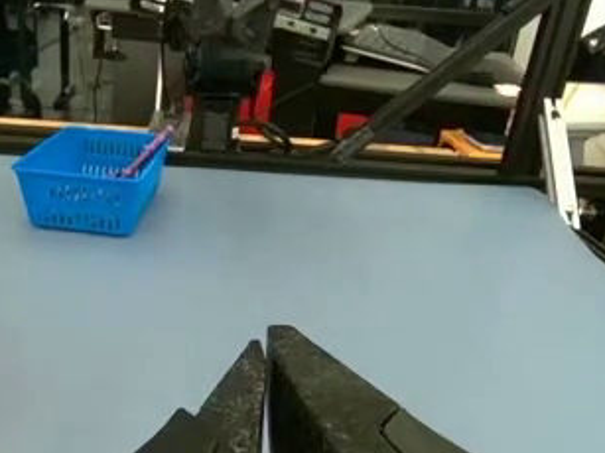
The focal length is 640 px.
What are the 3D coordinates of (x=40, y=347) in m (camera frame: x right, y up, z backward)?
(-0.161, -0.074, -0.368)

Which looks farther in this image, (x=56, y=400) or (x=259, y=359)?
(x=56, y=400)

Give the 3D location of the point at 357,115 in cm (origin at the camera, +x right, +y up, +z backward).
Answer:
(8.3, 18.0, -107.6)

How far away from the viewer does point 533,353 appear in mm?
460

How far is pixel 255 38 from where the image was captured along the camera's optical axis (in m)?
0.550

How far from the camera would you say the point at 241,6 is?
516mm

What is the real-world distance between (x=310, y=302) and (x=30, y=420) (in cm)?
22.4

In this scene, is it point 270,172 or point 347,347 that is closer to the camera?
point 347,347

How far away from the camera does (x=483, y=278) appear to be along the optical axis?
1.839 ft

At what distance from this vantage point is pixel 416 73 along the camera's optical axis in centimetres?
111.8

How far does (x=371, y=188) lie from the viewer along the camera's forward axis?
735 millimetres

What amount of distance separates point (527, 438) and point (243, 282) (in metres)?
0.217

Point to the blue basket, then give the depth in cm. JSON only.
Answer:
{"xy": [77, 203], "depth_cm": 51.8}

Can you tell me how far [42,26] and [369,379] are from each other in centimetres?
331.9

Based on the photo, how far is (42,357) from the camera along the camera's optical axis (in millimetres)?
360

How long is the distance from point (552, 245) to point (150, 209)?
38.2 cm

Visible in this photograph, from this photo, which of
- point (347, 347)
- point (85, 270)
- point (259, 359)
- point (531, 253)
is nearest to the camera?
point (259, 359)

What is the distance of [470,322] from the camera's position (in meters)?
0.488
